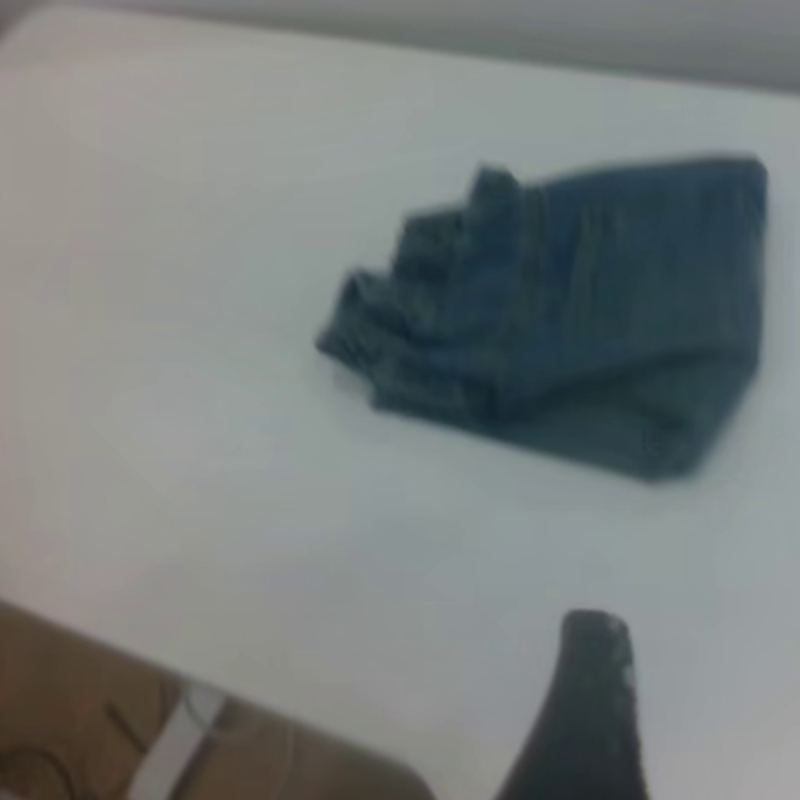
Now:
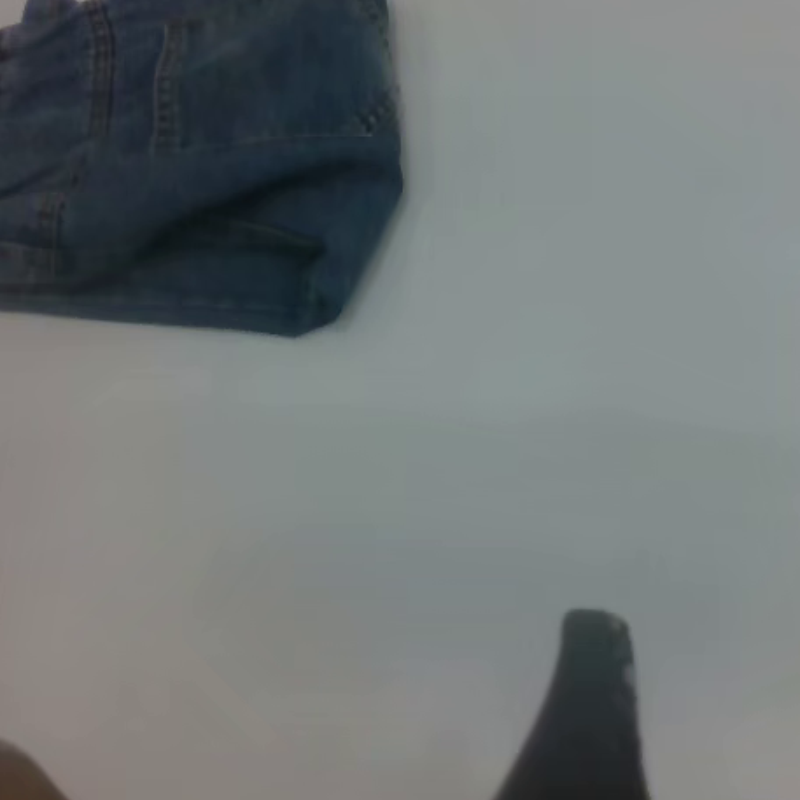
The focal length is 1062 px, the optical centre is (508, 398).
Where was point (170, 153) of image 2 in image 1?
[578, 325]
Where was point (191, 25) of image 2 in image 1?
[604, 216]
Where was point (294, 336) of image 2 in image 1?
[654, 483]
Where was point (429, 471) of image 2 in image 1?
[749, 622]
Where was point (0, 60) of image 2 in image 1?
[458, 231]
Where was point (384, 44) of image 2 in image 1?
[757, 246]
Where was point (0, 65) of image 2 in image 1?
[458, 236]
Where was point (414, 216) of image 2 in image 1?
[762, 396]
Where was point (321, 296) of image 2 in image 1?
[677, 460]
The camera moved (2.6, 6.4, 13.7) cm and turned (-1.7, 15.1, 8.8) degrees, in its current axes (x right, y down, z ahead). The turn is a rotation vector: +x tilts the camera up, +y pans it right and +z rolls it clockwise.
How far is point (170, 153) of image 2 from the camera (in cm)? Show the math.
Same point in image 1: (578, 325)
Lens distortion: small
Corrected for the turn = (578, 325) rotated by (1.7, -15.1, -8.8) degrees = (281, 303)
Disparity in y = 303 − 153 = 150 px
Pixels from centre = 303 − 398 = -95 px
Depth = (focal length × move down − pixels from centre × move ahead) ÷ disparity = (1062 × 6.4 − (-95) × 13.7) ÷ 150 = (6796.8 − (-1301.5)) ÷ 150 = 8098.3 ÷ 150 = 54.0 cm
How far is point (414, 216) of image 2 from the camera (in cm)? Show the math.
Same point in image 1: (762, 396)
Lens distortion: small
Corrected for the turn = (762, 396) rotated by (1.7, -15.1, -8.8) degrees = (473, 348)
Disparity in y = 348 − 216 = 132 px
Pixels from centre = 348 − 398 = -50 px
Depth = (focal length × move down − pixels from centre × move ahead) ÷ disparity = (1062 × 6.4 − (-50) × 13.7) ÷ 132 = (6796.8 − (-685)) ÷ 132 = 7481.8 ÷ 132 = 56.7 cm
